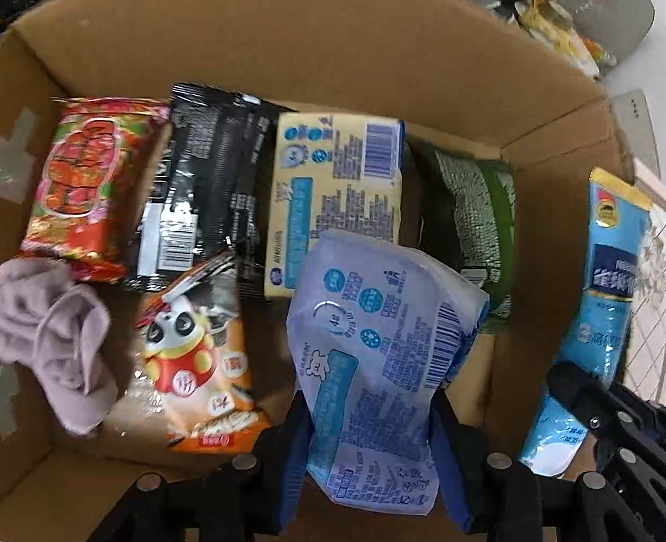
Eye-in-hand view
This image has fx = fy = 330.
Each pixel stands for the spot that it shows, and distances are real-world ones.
The Euclidean distance from point (261, 134) to point (332, 386) measures 13 cm.
Point (332, 386) lies at roughly 9 cm from the camera.
Measured from the camera, point (171, 230) is 16 cm away.
The range from the camera to point (261, 134) is 16 cm.
As the crow flies, point (121, 121) to point (171, 230) is 8 cm.
The distance from the camera to point (434, 304) is 9 cm.
